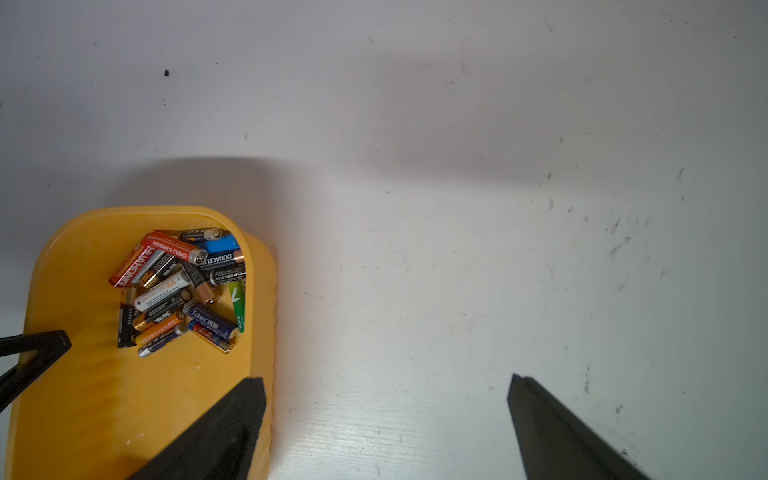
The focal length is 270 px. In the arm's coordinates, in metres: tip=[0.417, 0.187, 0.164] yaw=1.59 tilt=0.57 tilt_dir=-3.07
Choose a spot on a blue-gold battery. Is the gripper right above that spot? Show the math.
Blue-gold battery: at (209, 319)
Where the gripper would land: (390, 316)
Gap right in the image: about -0.159 m
Gap up in the image: about -0.001 m
Image right, in the arm's axes = (cos(yaw), sin(yaw)) = (cos(1.59), sin(1.59)) = (-0.019, 1.000)
Image up, in the arm's axes = (-sin(yaw), cos(yaw)) = (-1.000, -0.019)
Move = gap right * image right + gap up * image up = -0.159 * (-0.019, 1.000) + (-0.001) * (-1.000, -0.019) = (0.004, -0.159) m
Goal = tip + move = (0.417, 0.187) + (0.004, -0.159) = (0.421, 0.028) m
Length of the move = sqrt(0.004^2 + (-0.159)^2) = 0.159 m
Lined up (within 0.02 m)? 0.159 >= 0.02, so no
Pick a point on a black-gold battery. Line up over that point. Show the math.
Black-gold battery: at (230, 274)
Where the gripper would land: (390, 316)
Gap right in the image: about -0.142 m
Gap up in the image: about 0.036 m
Image right, in the arm's axes = (cos(yaw), sin(yaw)) = (cos(1.59), sin(1.59)) = (-0.019, 1.000)
Image up, in the arm's axes = (-sin(yaw), cos(yaw)) = (-1.000, -0.019)
Move = gap right * image right + gap up * image up = -0.142 * (-0.019, 1.000) + 0.036 * (-1.000, -0.019) = (-0.033, -0.143) m
Goal = tip + move = (0.417, 0.187) + (-0.033, -0.143) = (0.384, 0.044) m
Length of the move = sqrt((-0.033)^2 + (-0.143)^2) = 0.147 m
Lined up before the move (within 0.02 m)? 0.147 >= 0.02, so no
